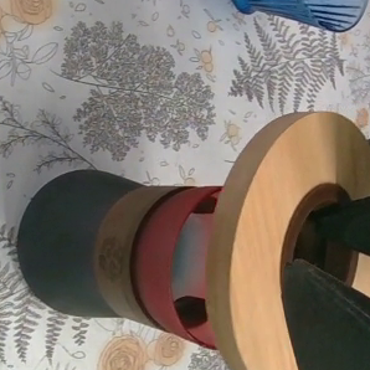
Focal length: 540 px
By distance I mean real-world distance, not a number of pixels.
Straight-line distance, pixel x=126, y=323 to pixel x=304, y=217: 7.3 inches.
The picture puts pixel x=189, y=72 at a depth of 15.5 inches.
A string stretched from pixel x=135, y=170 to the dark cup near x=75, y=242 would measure 4.2 inches.
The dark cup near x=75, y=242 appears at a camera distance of 10.5 inches.
